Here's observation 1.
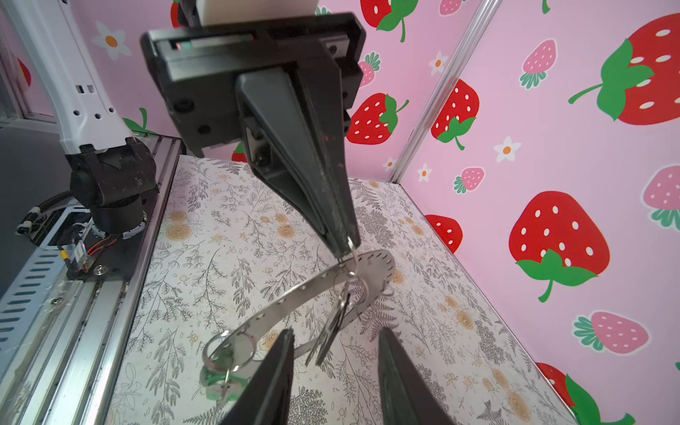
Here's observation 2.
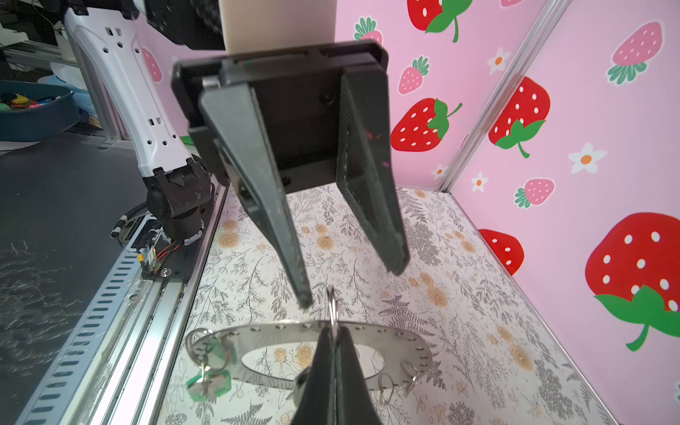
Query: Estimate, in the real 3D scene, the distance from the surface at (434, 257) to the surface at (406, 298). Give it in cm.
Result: 15.9cm
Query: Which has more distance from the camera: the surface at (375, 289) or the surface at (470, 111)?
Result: the surface at (470, 111)
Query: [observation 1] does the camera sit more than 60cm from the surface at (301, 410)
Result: no
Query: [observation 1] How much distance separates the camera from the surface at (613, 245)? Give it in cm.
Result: 44.0cm
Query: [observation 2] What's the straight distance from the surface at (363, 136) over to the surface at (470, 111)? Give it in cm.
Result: 79.2cm
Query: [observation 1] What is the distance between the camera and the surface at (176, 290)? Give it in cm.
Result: 36.6cm
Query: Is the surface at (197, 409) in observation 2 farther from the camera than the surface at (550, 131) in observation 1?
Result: no
